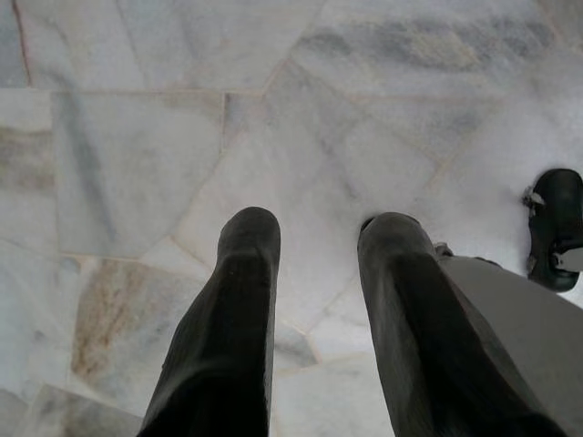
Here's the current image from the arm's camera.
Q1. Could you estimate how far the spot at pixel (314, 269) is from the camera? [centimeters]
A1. around 64.2 centimetres

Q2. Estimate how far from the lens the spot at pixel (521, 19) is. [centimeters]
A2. around 54.9 centimetres

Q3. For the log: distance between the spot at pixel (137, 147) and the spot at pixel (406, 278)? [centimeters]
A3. around 68.3 centimetres

